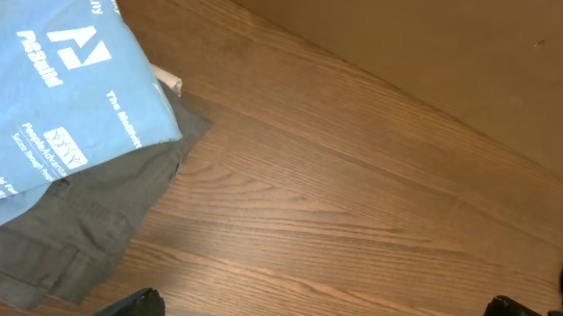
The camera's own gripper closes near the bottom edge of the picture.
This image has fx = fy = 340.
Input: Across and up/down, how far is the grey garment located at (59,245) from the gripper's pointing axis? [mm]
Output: left: 263 / down: 125
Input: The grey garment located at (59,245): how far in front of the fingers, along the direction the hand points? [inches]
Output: 7.9
